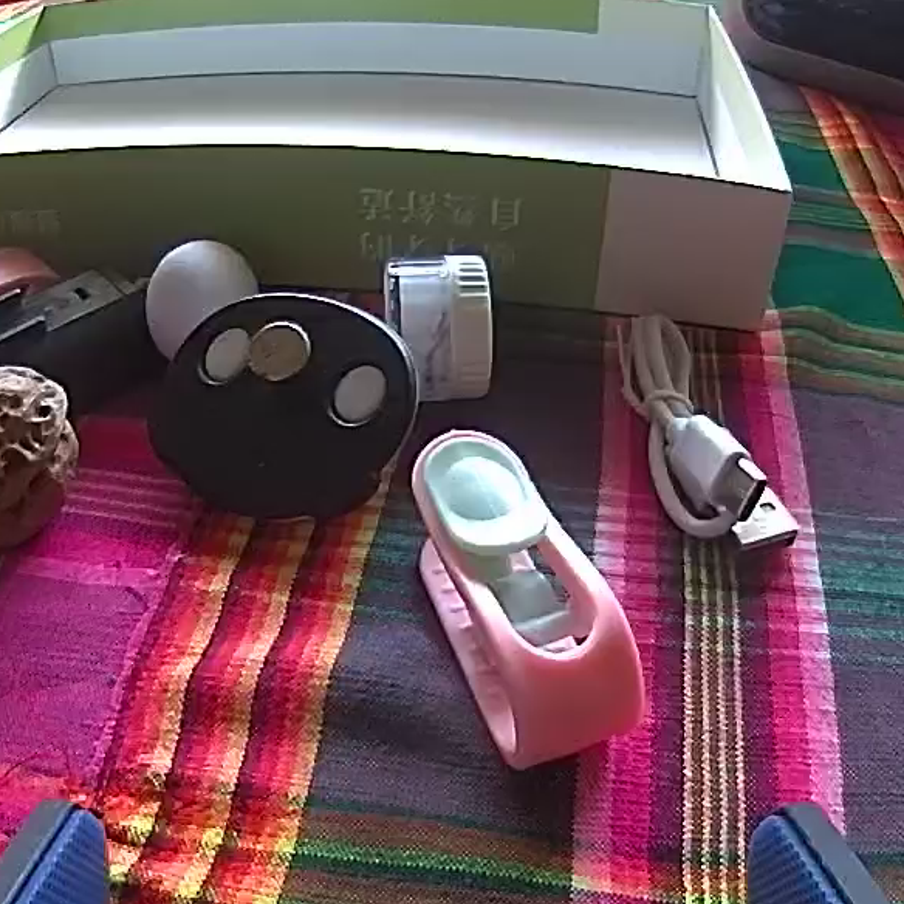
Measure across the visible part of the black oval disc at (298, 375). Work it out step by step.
Physical size ≈ 4.1 cm
Endpoints: (242, 516), (329, 298)
Apparent size = √((329 − 242)² + (516 − 298)²) = 235 px
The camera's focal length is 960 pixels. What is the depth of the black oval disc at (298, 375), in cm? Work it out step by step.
Distance from the camera = focal length × physical size / apparent size = 960 × 4.1 / 235 = 16.7 cm
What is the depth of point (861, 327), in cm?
20.2
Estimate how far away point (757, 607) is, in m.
0.148
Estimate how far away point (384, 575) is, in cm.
15.4
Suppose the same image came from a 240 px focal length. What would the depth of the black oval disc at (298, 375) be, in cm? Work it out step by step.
Distance from the camera = focal length × physical size / apparent size = 240 × 4.1 / 235 = 4.2 cm
